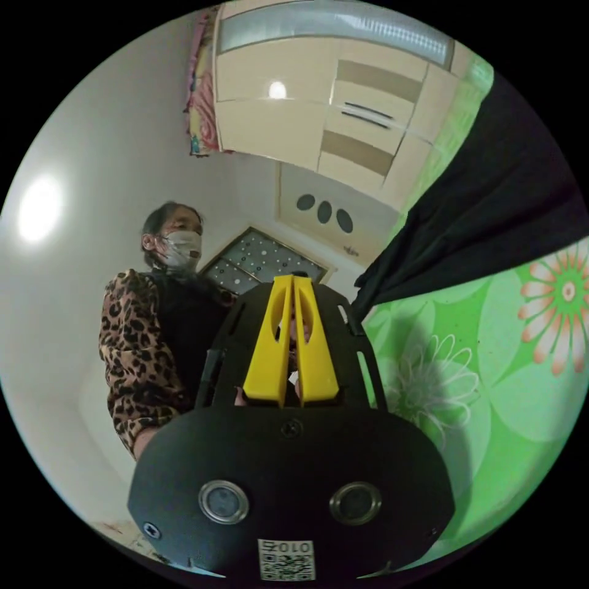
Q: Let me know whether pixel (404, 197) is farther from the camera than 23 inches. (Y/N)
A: Y
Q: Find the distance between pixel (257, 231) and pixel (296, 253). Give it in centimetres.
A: 83.8
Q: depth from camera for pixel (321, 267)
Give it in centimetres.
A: 272.2
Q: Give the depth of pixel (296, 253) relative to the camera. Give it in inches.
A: 110.1
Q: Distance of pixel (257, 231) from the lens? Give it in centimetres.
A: 291.3
